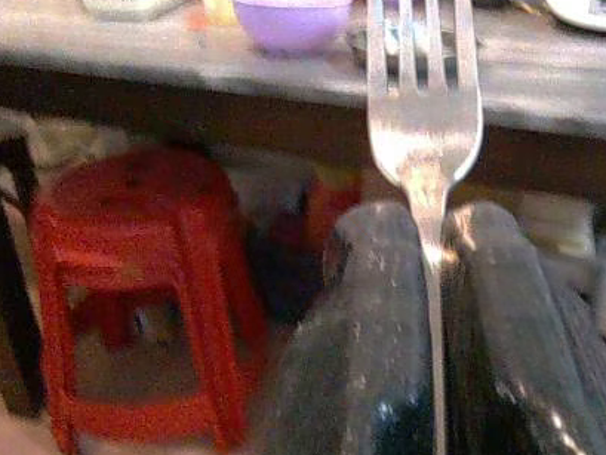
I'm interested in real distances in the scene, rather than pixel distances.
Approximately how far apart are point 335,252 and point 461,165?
0.127 feet

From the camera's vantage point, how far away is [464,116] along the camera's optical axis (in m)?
0.118

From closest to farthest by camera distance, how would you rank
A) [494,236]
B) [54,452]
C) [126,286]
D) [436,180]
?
[494,236]
[436,180]
[126,286]
[54,452]

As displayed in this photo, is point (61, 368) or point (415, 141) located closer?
point (415, 141)

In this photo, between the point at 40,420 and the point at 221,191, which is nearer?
the point at 221,191

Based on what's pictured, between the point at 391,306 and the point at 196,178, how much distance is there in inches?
36.74

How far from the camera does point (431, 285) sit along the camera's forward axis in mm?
93

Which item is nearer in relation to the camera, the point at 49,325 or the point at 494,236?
the point at 494,236

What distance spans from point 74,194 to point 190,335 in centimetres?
27.5

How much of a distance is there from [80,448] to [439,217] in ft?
3.788

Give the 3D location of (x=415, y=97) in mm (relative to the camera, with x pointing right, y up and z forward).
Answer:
(23, 27, 121)

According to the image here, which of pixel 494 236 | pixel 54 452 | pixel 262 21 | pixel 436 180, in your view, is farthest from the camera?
pixel 54 452

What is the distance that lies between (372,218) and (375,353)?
33mm

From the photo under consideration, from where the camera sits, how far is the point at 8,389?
1139 mm

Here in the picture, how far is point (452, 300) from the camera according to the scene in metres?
0.081

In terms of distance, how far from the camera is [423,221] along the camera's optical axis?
0.106m

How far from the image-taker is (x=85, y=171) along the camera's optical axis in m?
1.009

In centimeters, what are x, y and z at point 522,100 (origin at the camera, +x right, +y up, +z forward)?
(20.6, 12.0, 54.4)

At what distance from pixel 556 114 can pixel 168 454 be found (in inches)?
35.05

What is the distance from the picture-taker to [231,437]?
42.19 inches

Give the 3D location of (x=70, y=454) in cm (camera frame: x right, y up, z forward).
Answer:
(-39.3, -38.6, 108.6)

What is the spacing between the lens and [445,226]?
0.099m

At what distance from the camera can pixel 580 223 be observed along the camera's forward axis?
1078 millimetres
